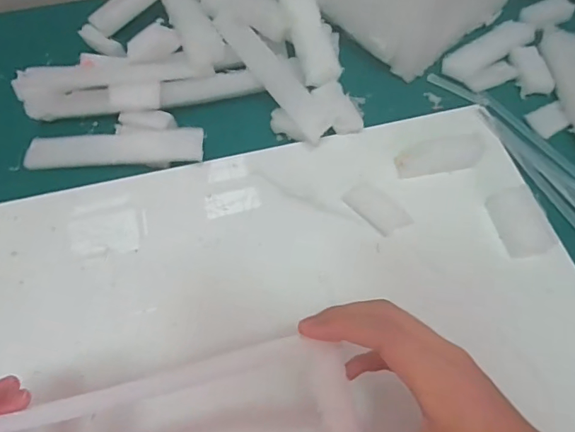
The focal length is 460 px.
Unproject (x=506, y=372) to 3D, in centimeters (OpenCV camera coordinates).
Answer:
(16.8, 12.0, 35.6)

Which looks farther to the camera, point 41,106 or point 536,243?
point 41,106

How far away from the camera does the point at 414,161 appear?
1.389 feet

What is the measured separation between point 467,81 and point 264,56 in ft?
0.720

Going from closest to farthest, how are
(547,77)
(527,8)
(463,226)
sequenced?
1. (463,226)
2. (547,77)
3. (527,8)

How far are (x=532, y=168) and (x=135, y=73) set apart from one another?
1.273 ft

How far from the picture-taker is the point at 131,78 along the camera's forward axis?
0.424m

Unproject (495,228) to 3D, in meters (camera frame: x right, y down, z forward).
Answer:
(0.184, 0.011, 0.405)

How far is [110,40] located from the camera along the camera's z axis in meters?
0.493

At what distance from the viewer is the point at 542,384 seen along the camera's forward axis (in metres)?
0.349

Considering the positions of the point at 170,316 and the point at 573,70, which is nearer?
the point at 170,316

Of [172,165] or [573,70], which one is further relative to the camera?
[573,70]

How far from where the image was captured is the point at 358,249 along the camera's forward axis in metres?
0.396

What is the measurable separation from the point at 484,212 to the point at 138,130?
0.330m

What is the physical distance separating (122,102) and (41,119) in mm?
92

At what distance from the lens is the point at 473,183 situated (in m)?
0.421

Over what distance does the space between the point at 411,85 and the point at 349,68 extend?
0.070m

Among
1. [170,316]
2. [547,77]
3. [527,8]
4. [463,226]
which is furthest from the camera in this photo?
[527,8]

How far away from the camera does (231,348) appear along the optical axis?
0.361 m

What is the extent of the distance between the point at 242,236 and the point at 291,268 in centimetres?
5.1

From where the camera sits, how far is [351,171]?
16.78 inches

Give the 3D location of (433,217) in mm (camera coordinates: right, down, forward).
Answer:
(131, 1, 409)

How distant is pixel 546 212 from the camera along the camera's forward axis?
16.61 inches
